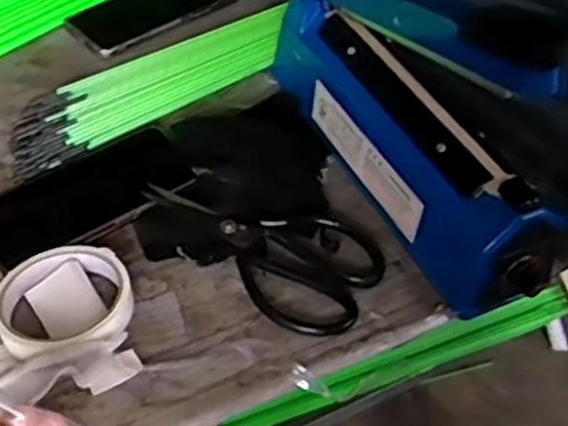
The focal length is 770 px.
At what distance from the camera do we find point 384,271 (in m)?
0.528

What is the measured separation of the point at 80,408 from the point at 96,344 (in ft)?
0.129

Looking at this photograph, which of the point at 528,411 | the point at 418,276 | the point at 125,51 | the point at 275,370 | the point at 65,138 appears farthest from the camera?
the point at 528,411

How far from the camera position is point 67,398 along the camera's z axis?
1.498ft

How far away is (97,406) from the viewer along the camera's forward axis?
1.487 ft

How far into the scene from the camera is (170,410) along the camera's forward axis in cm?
45.3

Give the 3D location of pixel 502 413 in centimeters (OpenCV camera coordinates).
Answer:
(34.9, 32.2, 124.1)

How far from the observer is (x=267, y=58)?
0.650 meters

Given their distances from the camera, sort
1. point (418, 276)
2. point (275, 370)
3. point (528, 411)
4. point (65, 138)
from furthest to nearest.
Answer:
point (528, 411), point (65, 138), point (418, 276), point (275, 370)

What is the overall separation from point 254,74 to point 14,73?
0.215m

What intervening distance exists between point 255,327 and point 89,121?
0.222 metres

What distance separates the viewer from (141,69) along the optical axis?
2.022 feet

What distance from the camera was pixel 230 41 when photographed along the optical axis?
2.121 ft

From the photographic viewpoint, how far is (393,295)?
20.12 inches

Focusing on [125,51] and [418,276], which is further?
[125,51]

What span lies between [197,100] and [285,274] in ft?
0.637

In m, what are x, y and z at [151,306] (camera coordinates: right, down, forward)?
(-0.089, 0.063, 0.508)

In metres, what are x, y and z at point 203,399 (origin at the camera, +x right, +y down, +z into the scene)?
(-0.049, 0.113, 0.460)

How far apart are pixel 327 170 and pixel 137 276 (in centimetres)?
16.6

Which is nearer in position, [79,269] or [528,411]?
[79,269]

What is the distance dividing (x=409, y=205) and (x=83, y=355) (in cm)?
23.8

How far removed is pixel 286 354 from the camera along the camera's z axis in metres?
0.480
